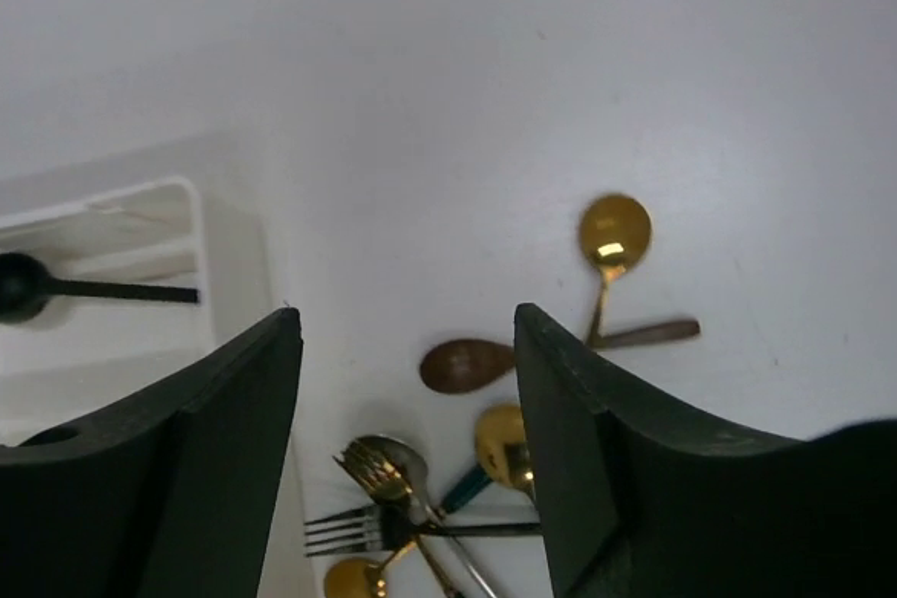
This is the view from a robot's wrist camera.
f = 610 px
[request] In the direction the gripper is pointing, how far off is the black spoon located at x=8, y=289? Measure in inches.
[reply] 5.7
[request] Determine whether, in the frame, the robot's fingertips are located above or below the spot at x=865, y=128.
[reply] Below
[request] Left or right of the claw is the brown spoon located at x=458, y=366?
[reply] right
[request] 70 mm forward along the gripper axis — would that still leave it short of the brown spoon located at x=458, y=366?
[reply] Yes
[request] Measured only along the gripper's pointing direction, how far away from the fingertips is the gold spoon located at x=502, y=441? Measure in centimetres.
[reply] 5.4
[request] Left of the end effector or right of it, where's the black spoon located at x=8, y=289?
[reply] left
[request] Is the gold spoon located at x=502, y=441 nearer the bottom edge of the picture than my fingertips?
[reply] Yes
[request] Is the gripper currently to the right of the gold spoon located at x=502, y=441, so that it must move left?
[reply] No
